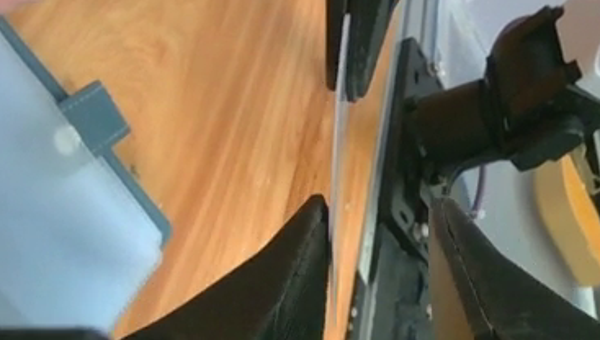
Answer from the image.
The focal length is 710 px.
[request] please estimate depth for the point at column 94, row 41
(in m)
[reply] 0.280 m.
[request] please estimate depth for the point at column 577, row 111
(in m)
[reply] 0.436 m.
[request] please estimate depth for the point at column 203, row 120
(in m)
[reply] 0.325 m.
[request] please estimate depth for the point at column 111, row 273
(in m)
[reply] 0.240 m.
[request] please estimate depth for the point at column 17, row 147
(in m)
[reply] 0.220 m.
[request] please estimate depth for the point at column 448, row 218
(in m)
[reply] 0.125 m.
